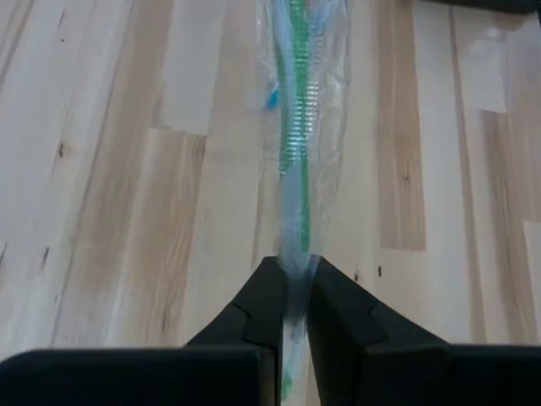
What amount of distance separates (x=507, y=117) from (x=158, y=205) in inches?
12.50

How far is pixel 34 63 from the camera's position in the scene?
0.28m

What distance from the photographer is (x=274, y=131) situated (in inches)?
11.54

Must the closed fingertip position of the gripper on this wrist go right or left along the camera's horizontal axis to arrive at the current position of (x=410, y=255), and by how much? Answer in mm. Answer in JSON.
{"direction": "right", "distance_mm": 99}

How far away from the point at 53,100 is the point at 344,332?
0.29 meters

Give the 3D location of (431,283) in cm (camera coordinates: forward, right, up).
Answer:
(27.5, 12.0, -6.0)

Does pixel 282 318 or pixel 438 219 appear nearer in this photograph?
pixel 282 318

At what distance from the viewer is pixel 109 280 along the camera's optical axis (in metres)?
0.24

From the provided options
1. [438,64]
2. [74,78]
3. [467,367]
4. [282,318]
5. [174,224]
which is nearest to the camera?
[467,367]

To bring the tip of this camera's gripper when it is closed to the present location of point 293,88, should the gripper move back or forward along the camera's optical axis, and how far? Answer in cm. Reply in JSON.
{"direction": "back", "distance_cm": 1.7}

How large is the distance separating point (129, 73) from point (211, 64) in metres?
0.07

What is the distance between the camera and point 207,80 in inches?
11.71

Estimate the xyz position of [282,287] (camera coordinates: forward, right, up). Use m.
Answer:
(0.083, 0.003, -0.019)

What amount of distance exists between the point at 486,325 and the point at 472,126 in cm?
16.9

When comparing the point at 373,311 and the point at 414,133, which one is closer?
the point at 373,311

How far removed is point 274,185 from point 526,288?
214 mm

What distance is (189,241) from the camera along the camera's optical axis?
255 millimetres

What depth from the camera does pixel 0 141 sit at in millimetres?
254

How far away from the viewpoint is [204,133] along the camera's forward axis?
282 millimetres

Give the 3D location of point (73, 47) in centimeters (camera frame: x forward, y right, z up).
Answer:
(28.6, -15.7, 12.4)

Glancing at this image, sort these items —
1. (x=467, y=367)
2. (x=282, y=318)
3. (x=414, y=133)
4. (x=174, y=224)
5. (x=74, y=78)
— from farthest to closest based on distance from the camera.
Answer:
(x=414, y=133) → (x=74, y=78) → (x=174, y=224) → (x=282, y=318) → (x=467, y=367)

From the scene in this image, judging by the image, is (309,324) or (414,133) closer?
(309,324)

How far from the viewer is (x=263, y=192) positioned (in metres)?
0.28

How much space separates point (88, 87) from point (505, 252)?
35.3 centimetres

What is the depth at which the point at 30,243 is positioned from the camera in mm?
237

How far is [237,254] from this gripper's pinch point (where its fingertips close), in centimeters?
15.2

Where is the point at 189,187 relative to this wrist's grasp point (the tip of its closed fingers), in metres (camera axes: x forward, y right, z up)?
(0.158, -0.067, 0.031)
